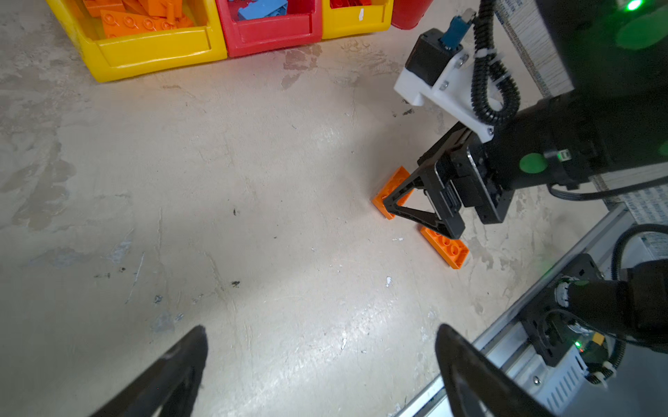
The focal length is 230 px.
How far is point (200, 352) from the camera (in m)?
0.087
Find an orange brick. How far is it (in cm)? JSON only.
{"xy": [451, 248], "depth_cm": 29.7}
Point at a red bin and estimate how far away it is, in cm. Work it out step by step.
Pixel: (258, 35)
Opposite edges: (222, 28), (322, 28)
Apparent span = 322 − 222 = 100 px
Real span ≈ 11.9 cm
Depth = focal length × real span / apparent span = 230 × 11.9 / 100 = 27.4 cm
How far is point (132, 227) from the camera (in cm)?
21.2
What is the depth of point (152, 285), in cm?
20.5
